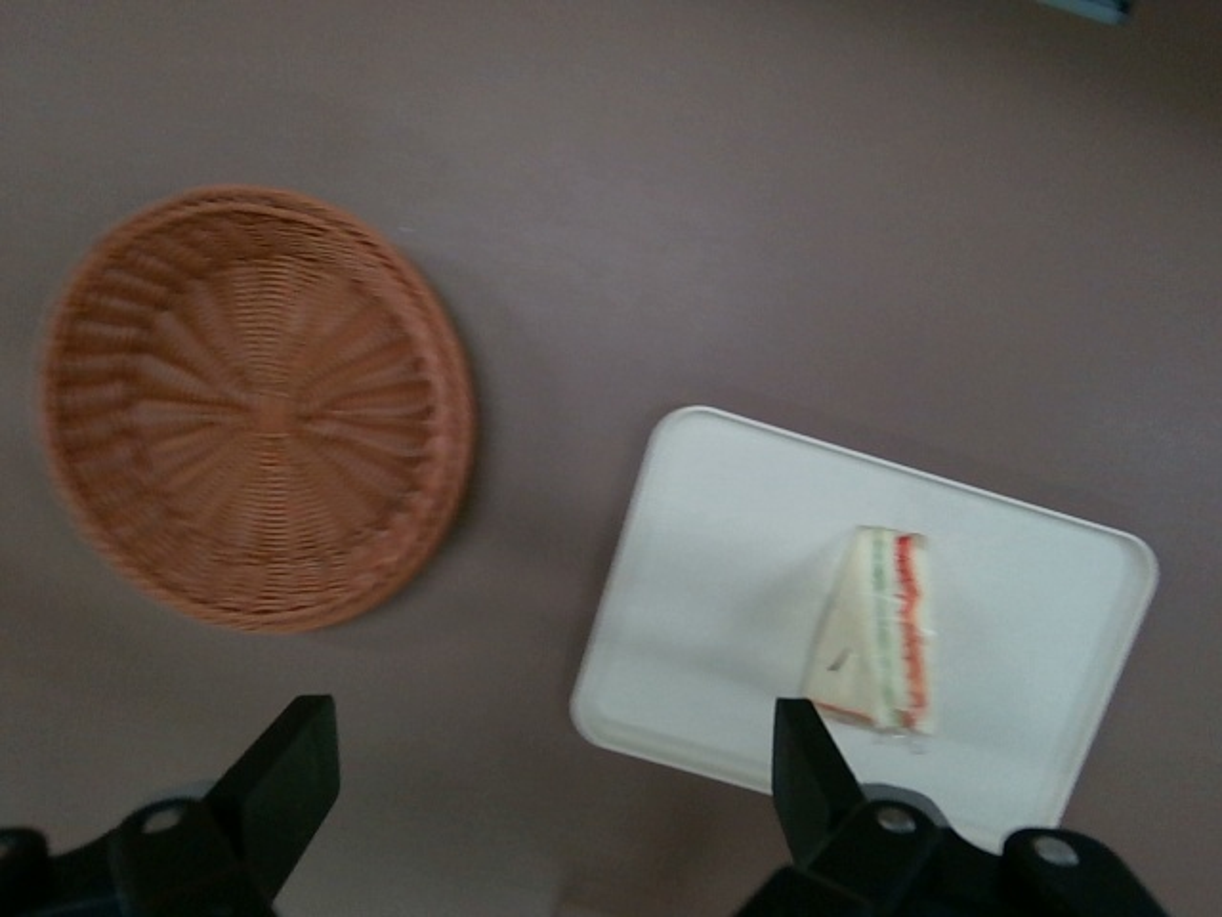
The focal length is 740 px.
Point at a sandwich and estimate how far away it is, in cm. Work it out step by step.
Position in the image: (883, 631)
Opposite edges: (865, 727), (869, 529)
Size in pixels = sqrt((869 - 865)**2 + (727 - 529)**2) = 198 px
Real size ~ 15.2 cm
Distance = focal length * real size / size in pixels = 740 * 15.2 / 198 = 56.8 cm
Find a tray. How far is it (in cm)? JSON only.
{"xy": [726, 574], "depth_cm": 54.1}
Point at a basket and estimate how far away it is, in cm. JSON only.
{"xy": [258, 402], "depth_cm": 52.2}
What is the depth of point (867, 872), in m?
0.092
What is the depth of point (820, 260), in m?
0.514
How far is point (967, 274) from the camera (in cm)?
51.2
